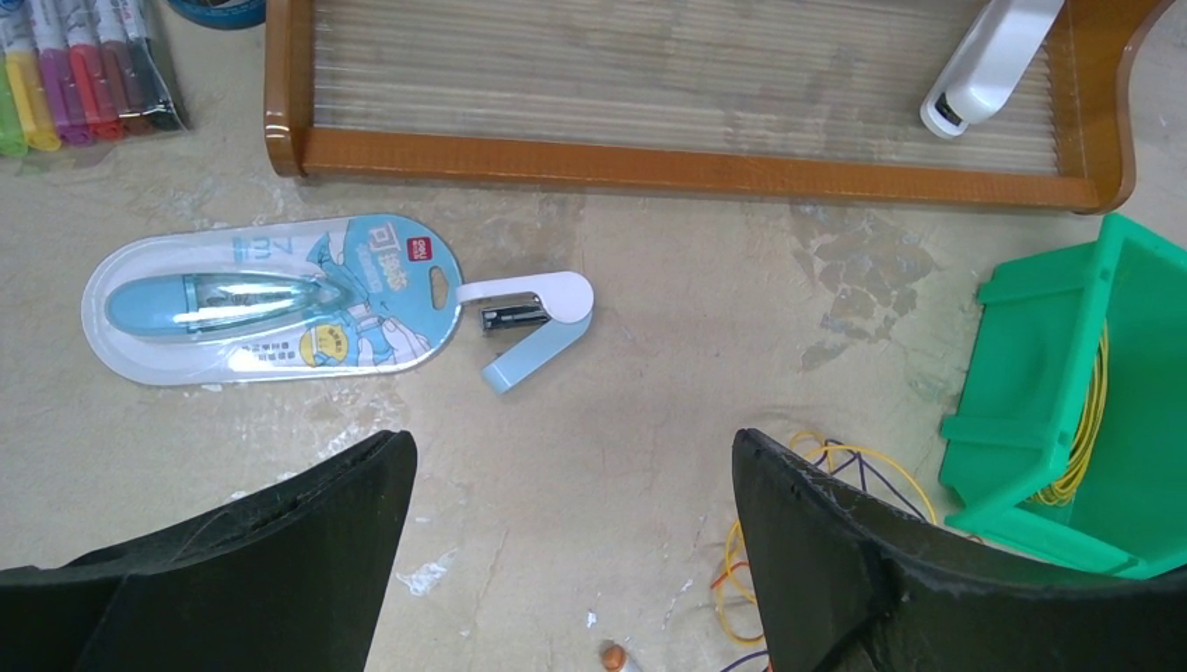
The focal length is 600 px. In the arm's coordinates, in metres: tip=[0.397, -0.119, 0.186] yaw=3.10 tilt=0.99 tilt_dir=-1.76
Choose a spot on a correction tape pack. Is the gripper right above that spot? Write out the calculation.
Correction tape pack: pixel (277, 301)
Going straight down, the gripper lands at: (514, 433)
Gap right in the image ≈ -0.114 m
Gap up in the image ≈ 0.061 m
Image right, in the arm's axes = (cos(yaw), sin(yaw)) = (cos(3.10), sin(3.10)) = (-0.999, 0.042)
Image up, in the arm's axes = (-sin(yaw), cos(yaw)) = (-0.042, -0.999)
Move = gap right * image right + gap up * image up = -0.114 * (-0.999, 0.042) + 0.061 * (-0.042, -0.999) = (0.111, -0.066) m
New position = tip + move = (0.397, -0.119) + (0.111, -0.066) = (0.508, -0.185) m
Distance to move = sqrt(0.111^2 + (-0.066)^2) = 0.129 m
Lined up (within 0.02 m)? 0.129 >= 0.02, so no
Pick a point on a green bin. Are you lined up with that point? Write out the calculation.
Green bin: pixel (1000, 433)
Going straight down, the gripper lands at: (514, 433)
Gap right in the image ≈ 0.253 m
Gap up in the image ≈ 0.002 m
Image right, in the arm's axes = (cos(yaw), sin(yaw)) = (cos(3.10), sin(3.10)) = (-0.999, 0.042)
Image up, in the arm's axes = (-sin(yaw), cos(yaw)) = (-0.042, -0.999)
Move = gap right * image right + gap up * image up = 0.253 * (-0.999, 0.042) + 0.002 * (-0.042, -0.999) = (-0.253, 0.009) m
New position = tip + move = (0.397, -0.119) + (-0.253, 0.009) = (0.144, -0.110) m
Distance to move = sqrt((-0.253)^2 + 0.009^2) = 0.253 m
Lined up (within 0.02 m)? 0.253 >= 0.02, so no
